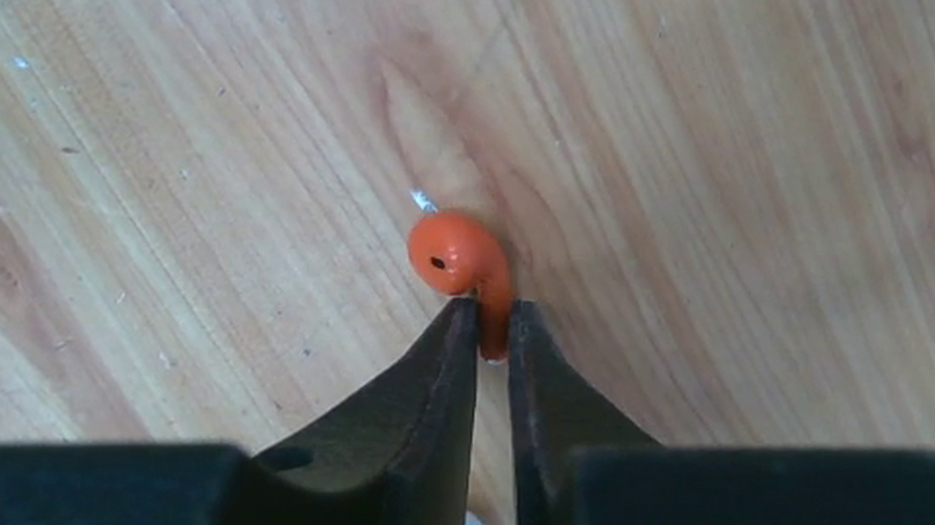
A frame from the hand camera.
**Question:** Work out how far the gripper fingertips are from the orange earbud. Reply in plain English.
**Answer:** The orange earbud is 1.7 centimetres away.

